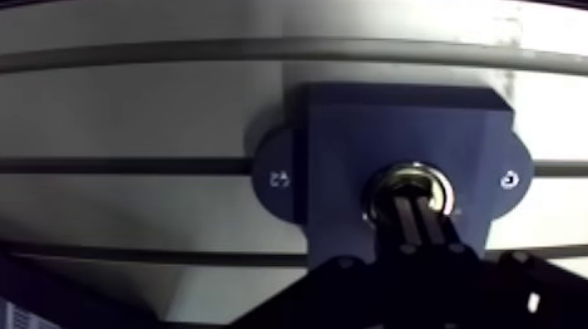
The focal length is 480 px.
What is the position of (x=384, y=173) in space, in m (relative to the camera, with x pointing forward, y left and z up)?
(0.169, -0.032, -0.003)

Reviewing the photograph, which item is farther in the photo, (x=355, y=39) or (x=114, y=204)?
(x=114, y=204)

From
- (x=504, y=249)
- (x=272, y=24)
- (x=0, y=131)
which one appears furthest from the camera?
(x=504, y=249)

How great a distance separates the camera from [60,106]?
189 millimetres

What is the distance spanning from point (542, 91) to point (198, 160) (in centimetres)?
14.9

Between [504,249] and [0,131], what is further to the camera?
[504,249]

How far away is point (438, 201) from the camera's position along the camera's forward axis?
6.66 inches

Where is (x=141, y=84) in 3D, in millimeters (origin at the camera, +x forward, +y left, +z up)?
(184, 61, 32)

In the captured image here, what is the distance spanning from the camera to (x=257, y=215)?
212mm

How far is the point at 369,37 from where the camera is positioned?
172 mm

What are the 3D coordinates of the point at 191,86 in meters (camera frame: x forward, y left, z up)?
(0.184, 0.040, 0.031)

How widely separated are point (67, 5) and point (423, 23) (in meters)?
0.138

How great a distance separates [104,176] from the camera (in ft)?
0.673

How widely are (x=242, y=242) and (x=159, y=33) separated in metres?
0.101

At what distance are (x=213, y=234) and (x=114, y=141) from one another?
0.062 meters

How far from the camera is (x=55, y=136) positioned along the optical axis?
195mm

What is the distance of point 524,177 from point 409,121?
0.066m

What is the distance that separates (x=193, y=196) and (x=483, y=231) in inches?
4.86

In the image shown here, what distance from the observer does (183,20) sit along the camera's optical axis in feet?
0.560

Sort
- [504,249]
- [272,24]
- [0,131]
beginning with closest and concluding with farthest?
1. [272,24]
2. [0,131]
3. [504,249]

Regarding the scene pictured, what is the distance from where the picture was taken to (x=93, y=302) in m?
0.232

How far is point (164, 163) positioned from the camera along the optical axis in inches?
8.14

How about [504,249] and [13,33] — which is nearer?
[13,33]
